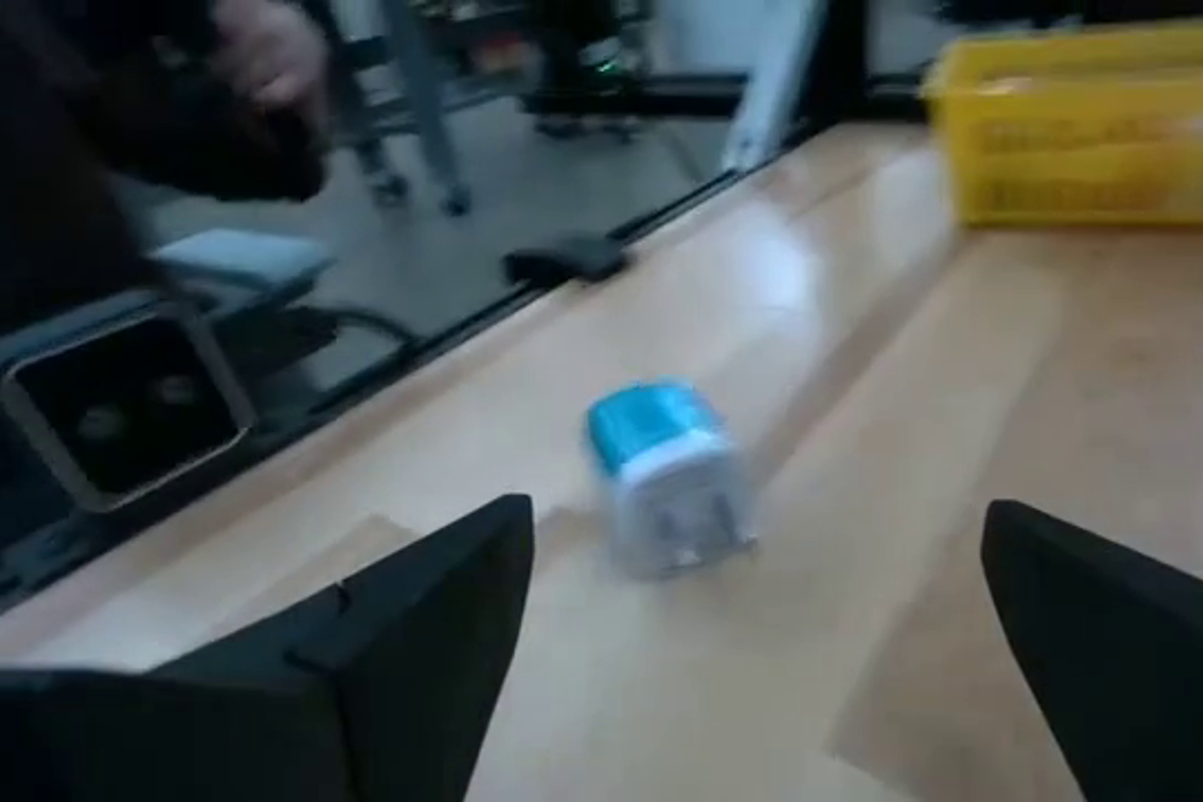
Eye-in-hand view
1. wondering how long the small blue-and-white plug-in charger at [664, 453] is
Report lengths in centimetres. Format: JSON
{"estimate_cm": 4.3}
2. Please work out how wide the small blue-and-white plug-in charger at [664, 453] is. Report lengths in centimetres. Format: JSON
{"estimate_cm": 2.8}
